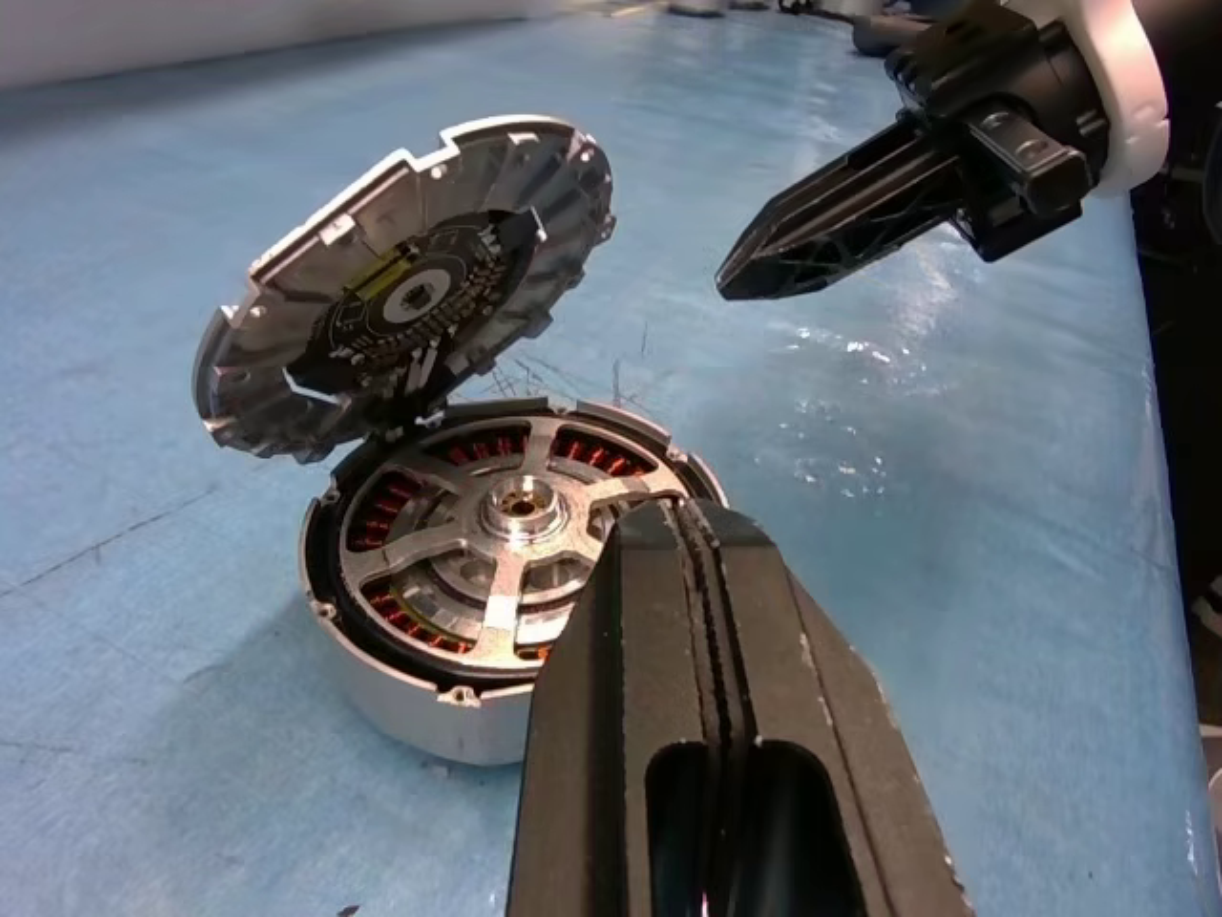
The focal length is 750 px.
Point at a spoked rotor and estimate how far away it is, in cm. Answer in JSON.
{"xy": [512, 543], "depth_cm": 16.6}
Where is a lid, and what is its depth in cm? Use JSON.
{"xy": [413, 287], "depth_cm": 15.1}
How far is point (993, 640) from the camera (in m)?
0.194
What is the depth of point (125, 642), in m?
0.177
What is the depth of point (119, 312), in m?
0.294
